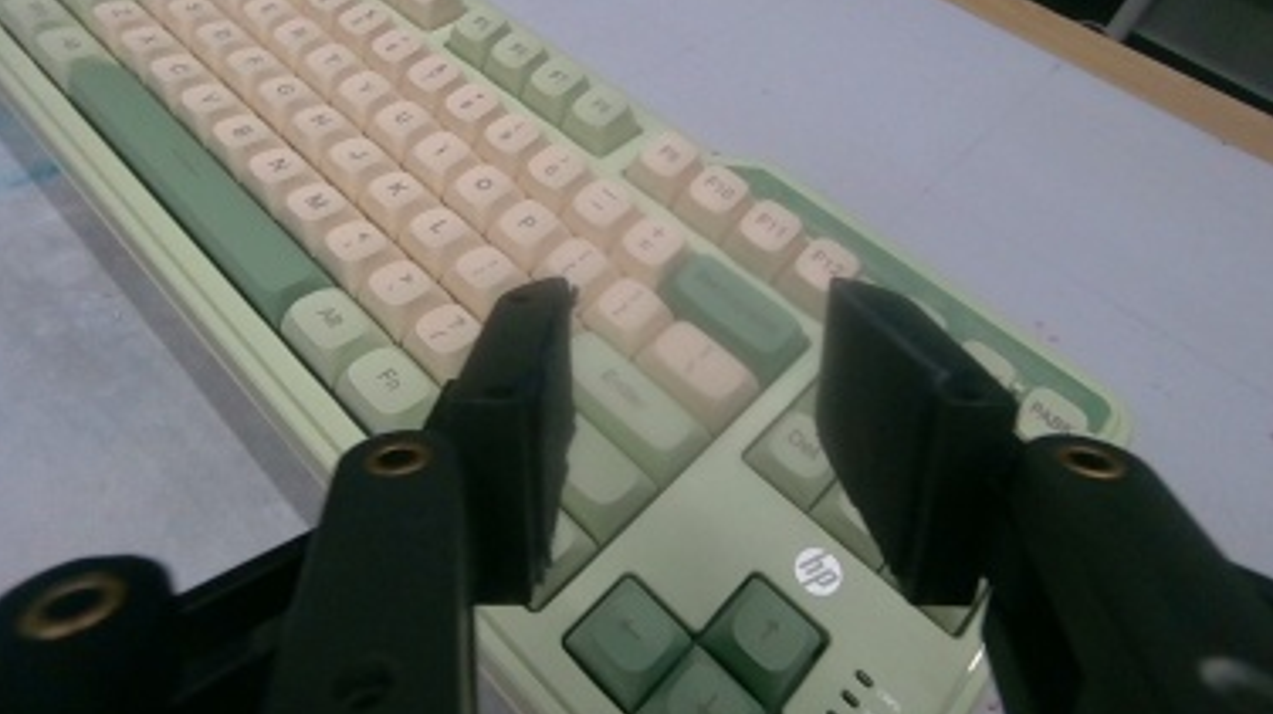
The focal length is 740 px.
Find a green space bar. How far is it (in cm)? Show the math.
Location: (228, 225)
Endpoints: (166, 209), (215, 162)
Apparent size = √((215 - 166)² + (209 - 162)²) = 68 px
Real size ≈ 1.8 cm
Distance = focal length · real size / apparent size = 740 · 1.8 / 68 = 19.6 cm
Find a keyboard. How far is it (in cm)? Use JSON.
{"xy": [353, 157], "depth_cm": 20.8}
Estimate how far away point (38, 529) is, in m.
0.16
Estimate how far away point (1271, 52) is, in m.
1.27
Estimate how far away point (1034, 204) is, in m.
0.29
